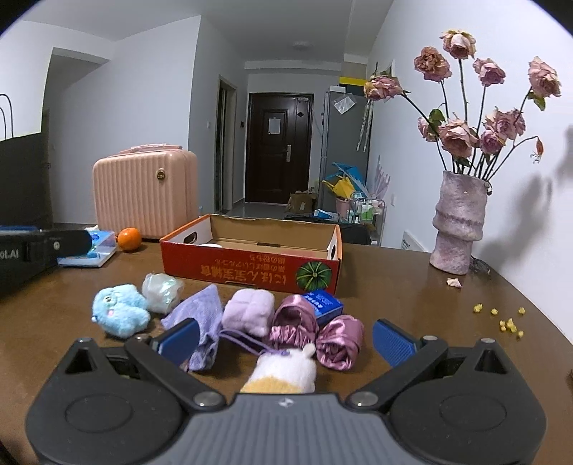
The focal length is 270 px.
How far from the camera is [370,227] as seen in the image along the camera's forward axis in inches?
82.73

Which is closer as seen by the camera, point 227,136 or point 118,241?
point 118,241

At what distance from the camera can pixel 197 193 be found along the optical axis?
69.6 cm

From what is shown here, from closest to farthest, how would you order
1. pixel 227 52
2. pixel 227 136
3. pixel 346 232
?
pixel 346 232 < pixel 227 52 < pixel 227 136

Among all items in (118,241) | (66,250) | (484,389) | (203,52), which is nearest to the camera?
(484,389)

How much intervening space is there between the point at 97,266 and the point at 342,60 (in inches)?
178.90

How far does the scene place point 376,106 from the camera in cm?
236.6

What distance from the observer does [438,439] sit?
0.038m

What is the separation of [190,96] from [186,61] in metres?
0.451

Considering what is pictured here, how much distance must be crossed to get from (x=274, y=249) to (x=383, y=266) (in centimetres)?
25.9

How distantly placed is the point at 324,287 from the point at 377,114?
8.571 feet

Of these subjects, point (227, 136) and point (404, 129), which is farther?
point (227, 136)

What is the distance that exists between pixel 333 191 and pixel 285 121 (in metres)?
2.408

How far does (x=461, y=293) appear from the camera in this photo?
46.9cm

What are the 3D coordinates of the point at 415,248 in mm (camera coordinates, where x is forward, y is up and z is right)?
(1297, 53, 675)

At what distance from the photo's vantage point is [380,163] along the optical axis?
2.222 meters

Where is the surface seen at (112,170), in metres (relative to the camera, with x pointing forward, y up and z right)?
(0.568, 0.233, -0.463)

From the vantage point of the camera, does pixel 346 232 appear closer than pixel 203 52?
Yes

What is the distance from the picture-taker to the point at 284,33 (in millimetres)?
2602

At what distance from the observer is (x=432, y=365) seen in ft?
0.234

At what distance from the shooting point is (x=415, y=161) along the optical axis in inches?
53.93

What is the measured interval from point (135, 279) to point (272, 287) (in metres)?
0.264

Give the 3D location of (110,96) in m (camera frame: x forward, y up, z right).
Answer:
(2.329, 2.032, -2.221)
